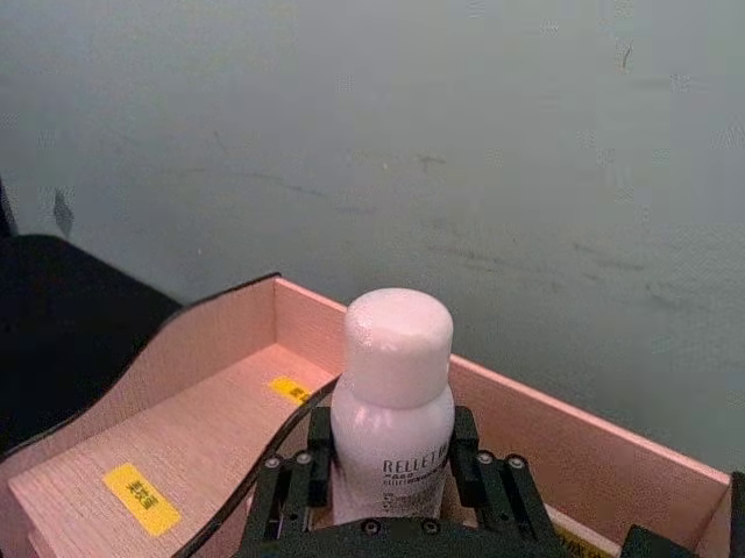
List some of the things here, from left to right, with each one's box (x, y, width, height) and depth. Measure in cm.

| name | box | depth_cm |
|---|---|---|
| wooden shelf organizer | [0, 277, 729, 281] | 27.1 |
| black chair | [0, 207, 179, 255] | 49.9 |

